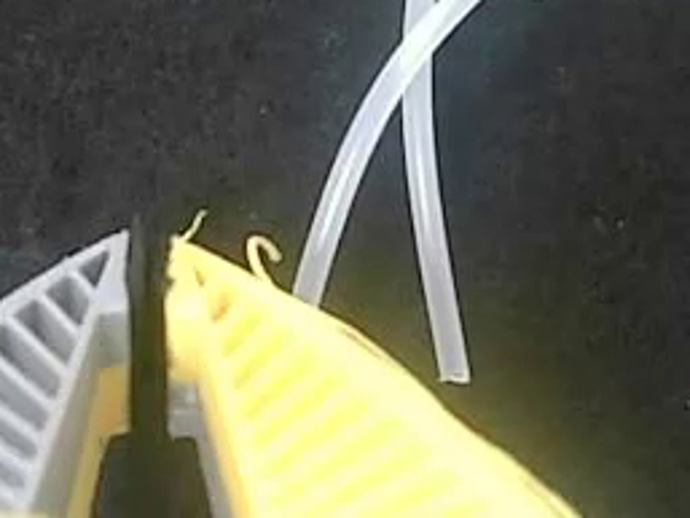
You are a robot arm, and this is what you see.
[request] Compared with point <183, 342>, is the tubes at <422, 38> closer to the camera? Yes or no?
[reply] No
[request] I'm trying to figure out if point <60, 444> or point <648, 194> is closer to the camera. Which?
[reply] point <60, 444>
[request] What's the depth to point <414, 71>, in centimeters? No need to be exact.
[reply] 14
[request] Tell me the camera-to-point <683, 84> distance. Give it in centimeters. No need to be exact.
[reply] 15
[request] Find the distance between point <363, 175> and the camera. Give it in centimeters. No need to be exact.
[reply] 14
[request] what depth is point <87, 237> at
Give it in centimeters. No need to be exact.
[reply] 14
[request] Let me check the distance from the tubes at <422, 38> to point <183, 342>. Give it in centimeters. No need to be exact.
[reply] 5
